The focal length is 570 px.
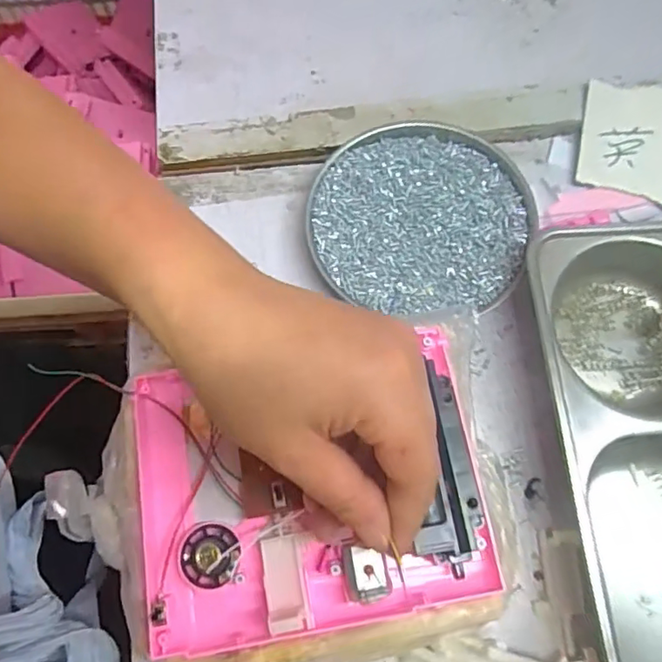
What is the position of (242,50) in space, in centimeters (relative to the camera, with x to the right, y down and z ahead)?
(-6.2, -19.8, 40.0)

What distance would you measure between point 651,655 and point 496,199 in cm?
25.9

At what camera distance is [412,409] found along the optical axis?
0.197m

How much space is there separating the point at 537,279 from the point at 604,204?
0.316 feet

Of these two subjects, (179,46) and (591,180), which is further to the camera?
(179,46)

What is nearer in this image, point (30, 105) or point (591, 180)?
point (30, 105)

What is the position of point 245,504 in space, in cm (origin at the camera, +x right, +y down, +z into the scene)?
(-4.2, 8.6, 28.0)

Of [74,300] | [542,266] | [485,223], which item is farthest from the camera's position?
[74,300]

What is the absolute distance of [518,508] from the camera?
31.1 centimetres

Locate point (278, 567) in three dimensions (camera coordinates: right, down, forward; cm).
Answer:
(-2.5, 11.1, 26.6)

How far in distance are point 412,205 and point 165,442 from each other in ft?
0.665

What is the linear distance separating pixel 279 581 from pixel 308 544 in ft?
0.071

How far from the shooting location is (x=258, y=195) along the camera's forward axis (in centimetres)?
37.7

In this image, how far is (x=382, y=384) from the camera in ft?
0.635

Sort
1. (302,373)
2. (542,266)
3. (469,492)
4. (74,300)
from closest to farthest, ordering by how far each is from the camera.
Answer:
(302,373), (469,492), (542,266), (74,300)

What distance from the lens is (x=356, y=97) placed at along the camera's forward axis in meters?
0.382

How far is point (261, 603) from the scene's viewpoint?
27.0cm

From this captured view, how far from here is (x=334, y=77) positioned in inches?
15.35

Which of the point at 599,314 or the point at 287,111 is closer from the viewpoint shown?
the point at 599,314

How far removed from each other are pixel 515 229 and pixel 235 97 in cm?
20.4

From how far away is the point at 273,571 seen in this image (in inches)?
10.47

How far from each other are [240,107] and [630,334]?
0.935 ft

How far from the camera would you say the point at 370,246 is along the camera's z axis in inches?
13.67
